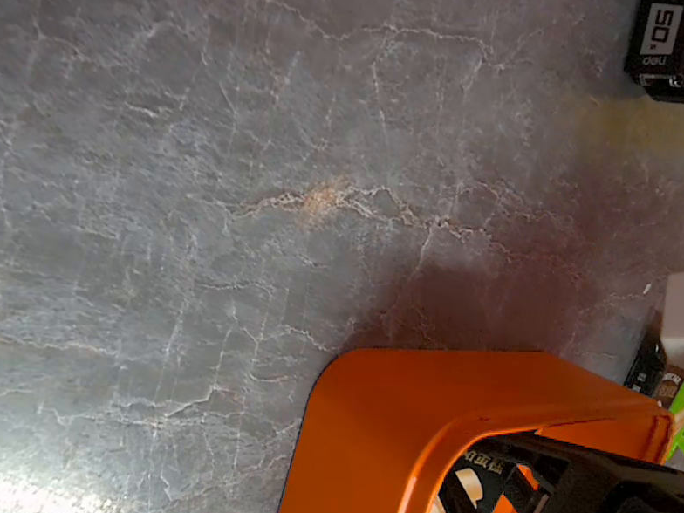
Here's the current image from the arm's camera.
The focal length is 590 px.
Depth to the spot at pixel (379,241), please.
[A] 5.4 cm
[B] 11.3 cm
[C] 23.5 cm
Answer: [C]
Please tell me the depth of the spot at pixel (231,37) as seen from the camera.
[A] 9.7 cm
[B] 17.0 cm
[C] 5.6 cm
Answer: [B]
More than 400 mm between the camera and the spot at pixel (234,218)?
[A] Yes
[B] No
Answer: [B]
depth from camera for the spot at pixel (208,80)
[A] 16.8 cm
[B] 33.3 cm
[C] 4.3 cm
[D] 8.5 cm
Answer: [A]
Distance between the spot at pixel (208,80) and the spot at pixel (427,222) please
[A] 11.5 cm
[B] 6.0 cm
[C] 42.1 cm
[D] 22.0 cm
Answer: [A]
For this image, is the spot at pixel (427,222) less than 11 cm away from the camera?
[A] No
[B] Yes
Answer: [A]
